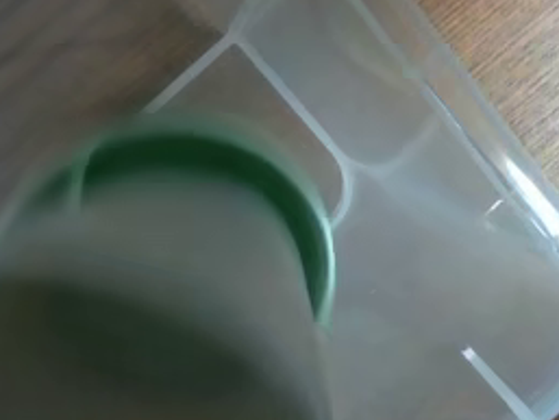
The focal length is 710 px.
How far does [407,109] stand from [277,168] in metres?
0.05

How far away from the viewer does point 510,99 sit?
263 millimetres

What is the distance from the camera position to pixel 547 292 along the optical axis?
11.18 inches

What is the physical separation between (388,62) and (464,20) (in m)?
0.03

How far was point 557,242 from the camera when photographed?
0.916 ft

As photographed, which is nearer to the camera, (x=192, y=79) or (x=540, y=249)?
(x=192, y=79)

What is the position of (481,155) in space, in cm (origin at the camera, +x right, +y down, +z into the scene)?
(7.8, -2.1, 26.7)

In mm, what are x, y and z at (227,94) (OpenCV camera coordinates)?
(-18, -40, 250)

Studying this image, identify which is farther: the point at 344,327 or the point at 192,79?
the point at 344,327

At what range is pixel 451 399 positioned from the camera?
290 mm

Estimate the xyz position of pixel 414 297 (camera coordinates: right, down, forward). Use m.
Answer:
(0.054, 0.035, 0.277)

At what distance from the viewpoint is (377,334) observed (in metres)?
0.28

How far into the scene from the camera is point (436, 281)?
27.6 centimetres

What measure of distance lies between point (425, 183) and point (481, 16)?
0.07m

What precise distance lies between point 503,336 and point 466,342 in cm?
1.6

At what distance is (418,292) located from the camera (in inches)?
10.89

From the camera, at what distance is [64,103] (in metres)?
0.24

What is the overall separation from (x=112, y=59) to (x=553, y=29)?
160mm

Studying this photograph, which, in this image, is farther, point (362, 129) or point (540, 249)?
point (540, 249)

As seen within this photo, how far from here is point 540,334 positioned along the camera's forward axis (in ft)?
0.95

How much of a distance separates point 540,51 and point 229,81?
4.60 inches
